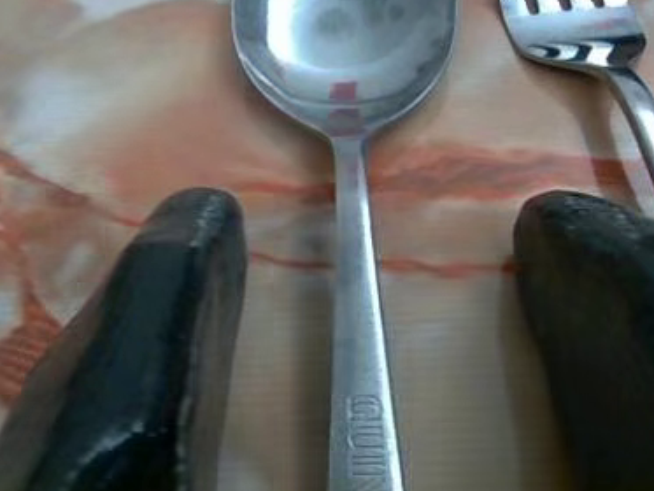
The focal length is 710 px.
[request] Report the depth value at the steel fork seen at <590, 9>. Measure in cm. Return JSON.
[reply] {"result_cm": 13.4}
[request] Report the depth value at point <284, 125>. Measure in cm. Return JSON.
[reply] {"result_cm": 12.6}
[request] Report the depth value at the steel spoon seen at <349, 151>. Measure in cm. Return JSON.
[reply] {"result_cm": 11.4}
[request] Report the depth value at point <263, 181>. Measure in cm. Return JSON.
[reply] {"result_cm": 11.7}
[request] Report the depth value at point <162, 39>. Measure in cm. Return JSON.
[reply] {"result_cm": 14.1}
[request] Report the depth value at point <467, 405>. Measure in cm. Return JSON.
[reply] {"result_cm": 9.2}
